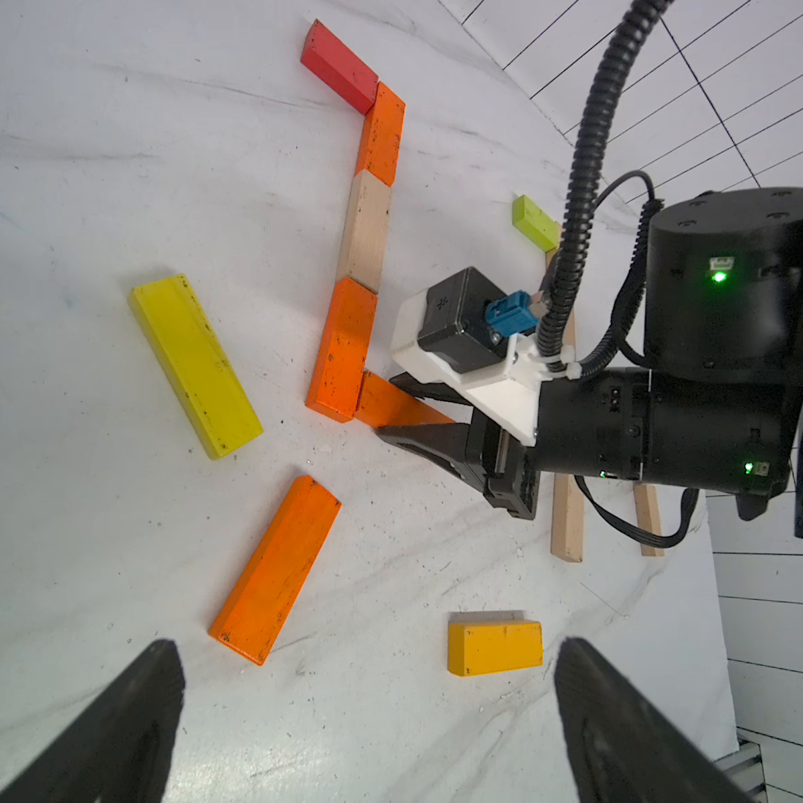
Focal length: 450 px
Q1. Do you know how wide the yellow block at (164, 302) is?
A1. 3.0cm

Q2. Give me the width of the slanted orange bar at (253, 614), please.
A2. 3.1cm

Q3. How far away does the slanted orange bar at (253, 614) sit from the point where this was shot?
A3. 22.1cm

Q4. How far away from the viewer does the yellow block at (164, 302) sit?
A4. 22.3cm

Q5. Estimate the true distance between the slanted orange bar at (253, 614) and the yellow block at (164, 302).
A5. 15.0cm

